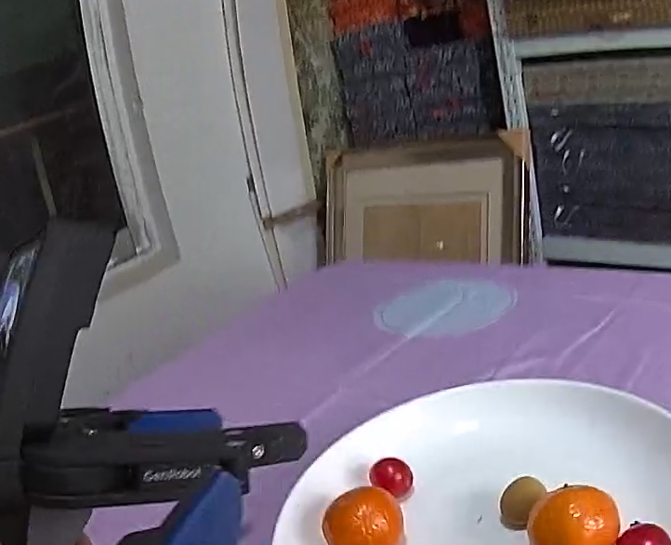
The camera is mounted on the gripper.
which farther the spot at pixel <431, 521> vs the spot at pixel <645, 16>:
the spot at pixel <645, 16>
far object the spot at pixel <514, 137> vs the spot at pixel <589, 25>:
the spot at pixel <514, 137>
est. distance the spot at pixel <431, 521> to the spot at pixel <576, 1>:
1197 mm
more distant: the spot at pixel <436, 510> or the spot at pixel <428, 271>:
the spot at pixel <428, 271>
depth reading for the spot at pixel <576, 1>:
1109 mm
